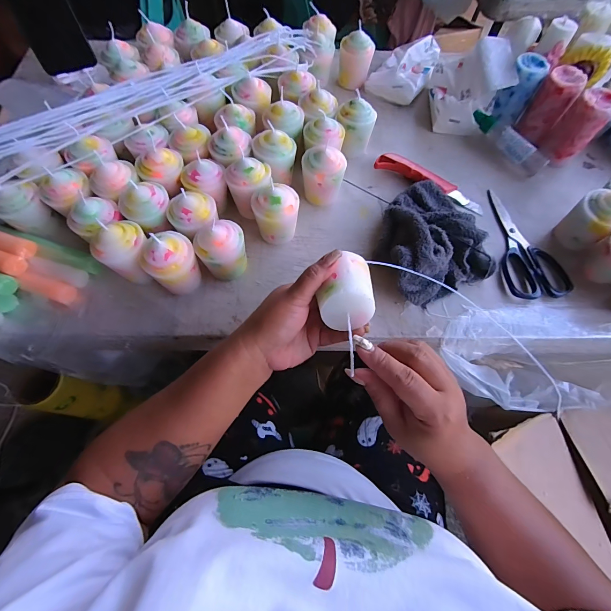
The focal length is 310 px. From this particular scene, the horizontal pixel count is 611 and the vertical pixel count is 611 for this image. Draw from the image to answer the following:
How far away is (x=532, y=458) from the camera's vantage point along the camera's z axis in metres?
0.419

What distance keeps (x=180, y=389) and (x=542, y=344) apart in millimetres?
423

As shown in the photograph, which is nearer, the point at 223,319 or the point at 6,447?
the point at 223,319

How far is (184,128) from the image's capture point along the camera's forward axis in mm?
414

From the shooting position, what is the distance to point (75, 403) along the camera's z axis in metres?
0.661

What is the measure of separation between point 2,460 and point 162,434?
42.31 inches

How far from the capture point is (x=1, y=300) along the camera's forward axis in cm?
35.9

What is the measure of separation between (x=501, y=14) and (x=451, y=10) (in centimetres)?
19.3

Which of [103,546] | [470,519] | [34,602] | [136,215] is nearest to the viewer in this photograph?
[34,602]

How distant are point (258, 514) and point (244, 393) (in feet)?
0.345

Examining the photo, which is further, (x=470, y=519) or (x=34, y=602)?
(x=470, y=519)

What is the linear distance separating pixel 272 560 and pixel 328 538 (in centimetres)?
4.0

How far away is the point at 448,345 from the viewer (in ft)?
1.265

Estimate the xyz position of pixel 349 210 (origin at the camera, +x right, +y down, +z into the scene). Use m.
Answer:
(0.064, -0.138, 0.455)

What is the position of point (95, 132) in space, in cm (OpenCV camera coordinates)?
(-27.2, -22.4, 40.5)

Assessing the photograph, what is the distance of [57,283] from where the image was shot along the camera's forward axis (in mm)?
374

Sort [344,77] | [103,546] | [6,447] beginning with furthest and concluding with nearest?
[6,447] > [344,77] > [103,546]

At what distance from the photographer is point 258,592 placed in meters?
0.175

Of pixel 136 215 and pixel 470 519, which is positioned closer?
pixel 470 519

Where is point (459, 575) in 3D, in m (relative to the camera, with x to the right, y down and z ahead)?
(0.098, 0.173, 0.200)

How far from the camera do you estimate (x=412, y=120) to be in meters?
0.538

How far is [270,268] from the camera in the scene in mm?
411

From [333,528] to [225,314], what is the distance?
9.83 inches
